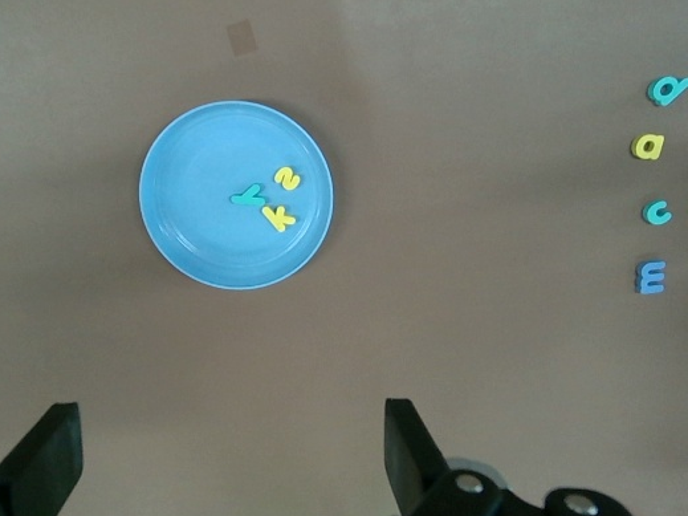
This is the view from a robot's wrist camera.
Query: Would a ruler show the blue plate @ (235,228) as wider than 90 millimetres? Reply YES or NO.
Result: YES
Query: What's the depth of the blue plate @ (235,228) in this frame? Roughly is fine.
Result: Looks like 22 inches.
